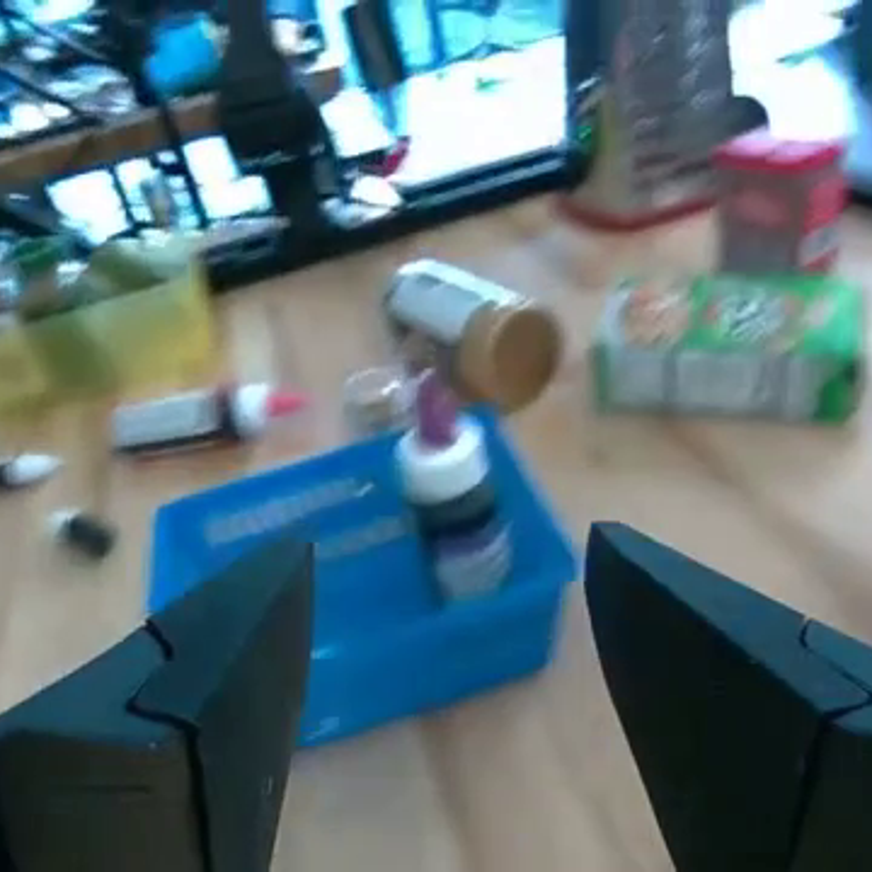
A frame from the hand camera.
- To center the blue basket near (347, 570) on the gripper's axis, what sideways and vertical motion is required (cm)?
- 3.2 cm left, 13.0 cm down
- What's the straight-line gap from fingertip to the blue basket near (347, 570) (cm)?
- 25.9 cm
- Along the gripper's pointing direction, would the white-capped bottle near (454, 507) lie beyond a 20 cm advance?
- no
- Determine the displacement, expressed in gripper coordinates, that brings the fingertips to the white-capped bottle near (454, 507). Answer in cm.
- 0.9 cm right, 5.8 cm down, 14.0 cm forward
